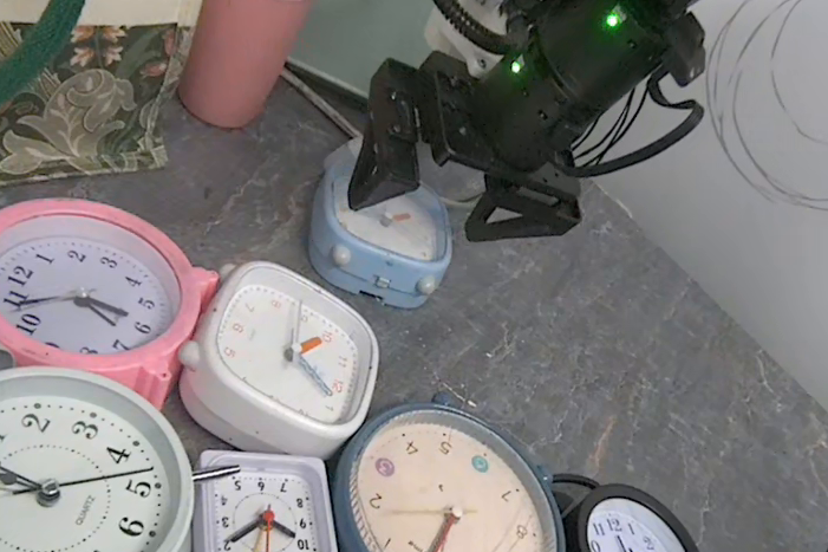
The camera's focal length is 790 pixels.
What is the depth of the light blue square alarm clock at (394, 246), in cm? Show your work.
Real span ≈ 9.4 cm
Endpoints: (315, 195), (443, 277)
Span in the image = √((443 − 315)² + (277 − 195)²) = 152 px
Depth = focal length × real span / span in the image = 790 × 9.4 / 152 = 48.9 cm
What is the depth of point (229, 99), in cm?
53.7
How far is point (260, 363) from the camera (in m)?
0.398
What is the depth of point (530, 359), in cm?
55.5
